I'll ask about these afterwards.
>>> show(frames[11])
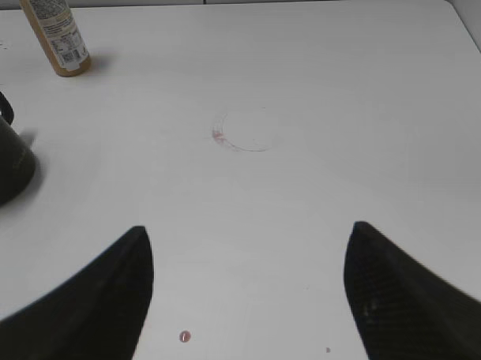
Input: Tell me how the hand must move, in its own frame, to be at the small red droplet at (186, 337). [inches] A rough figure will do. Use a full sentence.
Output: The gripper-frame move from the fingertips to the small red droplet at (186, 337) is 2 inches left, 7 inches down and 5 inches forward.
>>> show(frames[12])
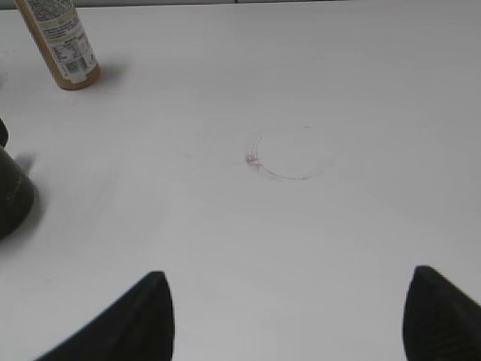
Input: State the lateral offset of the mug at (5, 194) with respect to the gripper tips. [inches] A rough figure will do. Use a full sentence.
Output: The lateral move that lines the hand up with the mug at (5, 194) is 9 inches left.
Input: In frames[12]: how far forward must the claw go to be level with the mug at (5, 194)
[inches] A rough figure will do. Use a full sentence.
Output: Along the gripper's pointing direction, the mug at (5, 194) lies ahead of the fingertips by 10 inches.
